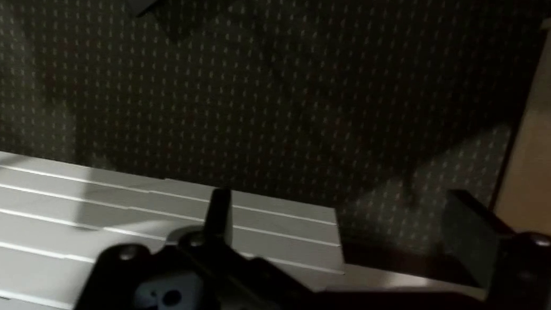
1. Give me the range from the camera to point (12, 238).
0.435 m.
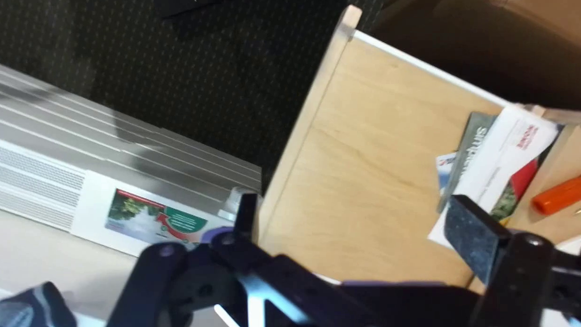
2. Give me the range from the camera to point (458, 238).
0.149 m.
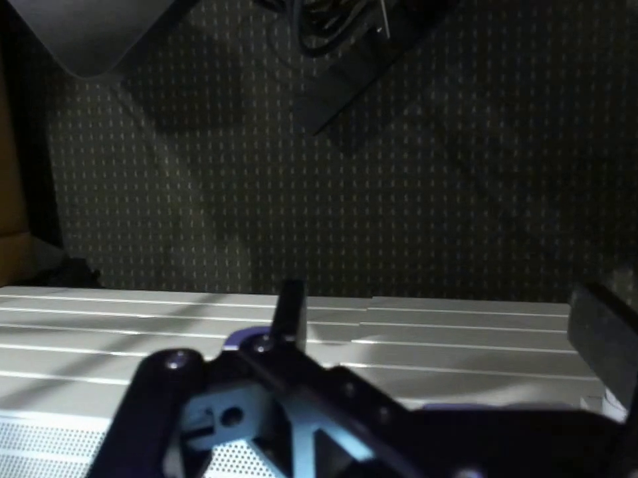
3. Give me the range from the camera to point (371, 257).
0.985 m.
